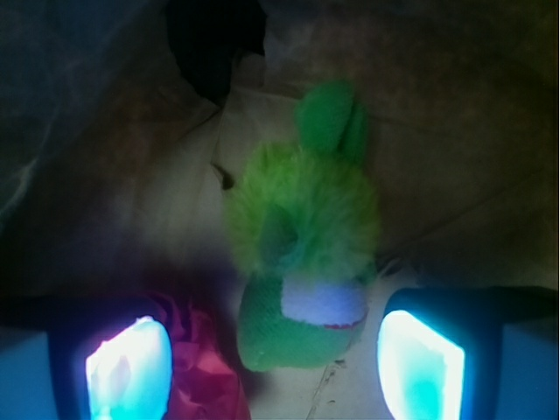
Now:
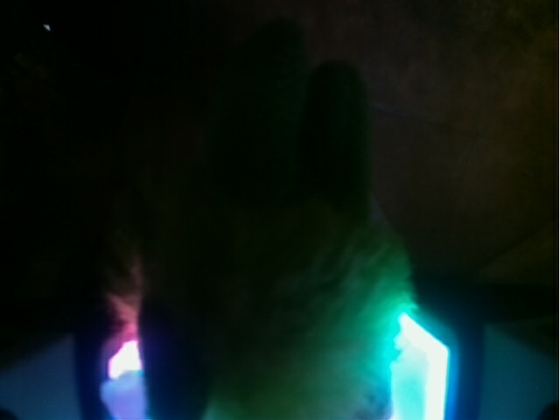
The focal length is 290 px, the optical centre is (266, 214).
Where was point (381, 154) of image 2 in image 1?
[390, 146]
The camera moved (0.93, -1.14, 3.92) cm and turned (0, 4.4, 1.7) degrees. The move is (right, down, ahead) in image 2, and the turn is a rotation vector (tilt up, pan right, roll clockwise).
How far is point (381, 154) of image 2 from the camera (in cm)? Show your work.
In image 1: (390, 146)
Lens distortion: small
Without the rotation = (390, 146) rotated by (0, -4.4, -1.7) degrees = (362, 145)
Disparity in x = 362 - 381 = -19 px
Pixels from centre = 362 - 266 = 96 px
Depth = (focal length * move right - pixels from centre * move ahead) / disparity = (290 * 0.93 - 96 * 3.92) / (-19) = (269.7 - 376.32) / (-19) = -106.62 / (-19) = 5.6 cm
